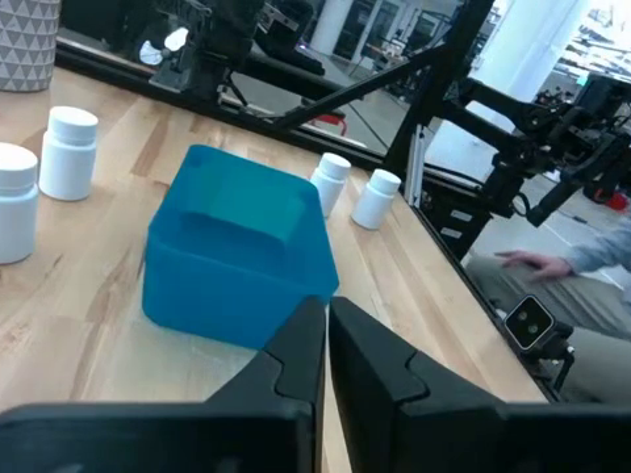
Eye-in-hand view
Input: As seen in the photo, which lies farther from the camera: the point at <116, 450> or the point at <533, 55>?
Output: point at <533, 55>
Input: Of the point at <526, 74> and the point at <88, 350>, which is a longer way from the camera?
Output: point at <526, 74>
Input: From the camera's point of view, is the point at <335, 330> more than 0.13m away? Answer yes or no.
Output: No
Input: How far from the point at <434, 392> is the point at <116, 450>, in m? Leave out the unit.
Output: 0.043
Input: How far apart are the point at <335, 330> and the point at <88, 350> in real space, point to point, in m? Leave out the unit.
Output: 0.223
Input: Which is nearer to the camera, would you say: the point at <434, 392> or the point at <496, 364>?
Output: point at <434, 392>
